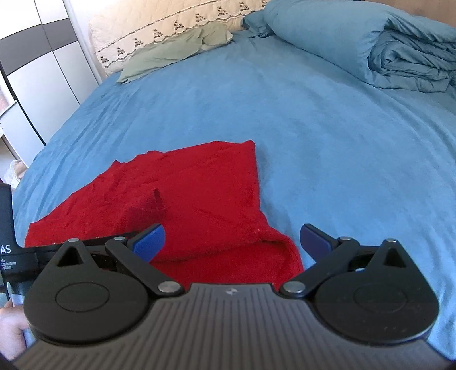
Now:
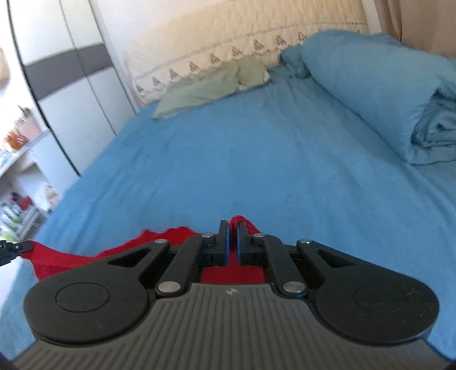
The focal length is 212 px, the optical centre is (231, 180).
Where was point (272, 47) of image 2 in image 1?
[235, 13]
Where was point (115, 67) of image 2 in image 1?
[79, 41]
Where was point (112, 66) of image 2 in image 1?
[76, 40]
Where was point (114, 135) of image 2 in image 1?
[79, 105]
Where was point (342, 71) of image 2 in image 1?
[301, 18]
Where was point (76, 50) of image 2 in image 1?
[42, 25]
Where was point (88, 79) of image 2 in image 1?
[54, 53]
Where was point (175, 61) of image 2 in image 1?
[140, 29]
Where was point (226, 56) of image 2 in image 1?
[190, 22]
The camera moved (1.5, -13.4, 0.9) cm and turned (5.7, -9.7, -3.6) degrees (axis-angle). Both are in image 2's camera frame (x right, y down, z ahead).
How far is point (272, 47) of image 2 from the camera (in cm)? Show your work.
Match in image 1: (235, 13)
Lens distortion: too large to triangulate
Depth by eye ≈ 112.6 cm
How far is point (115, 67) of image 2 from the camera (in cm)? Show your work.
Match in image 1: (79, 41)
Lens distortion: too large to triangulate
Depth by eye ≈ 139.7 cm
